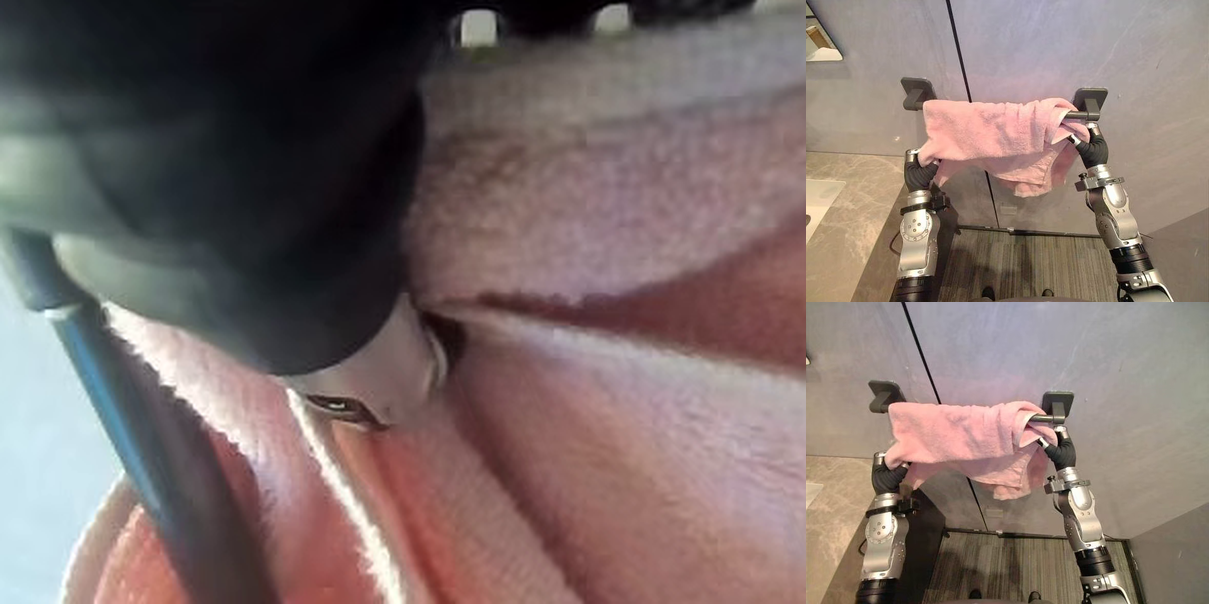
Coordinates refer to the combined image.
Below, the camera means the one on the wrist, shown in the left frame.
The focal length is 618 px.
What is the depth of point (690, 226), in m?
0.109
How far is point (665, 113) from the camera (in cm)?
10.4
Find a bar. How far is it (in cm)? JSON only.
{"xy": [179, 490], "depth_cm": 12.8}
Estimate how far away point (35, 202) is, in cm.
6.3
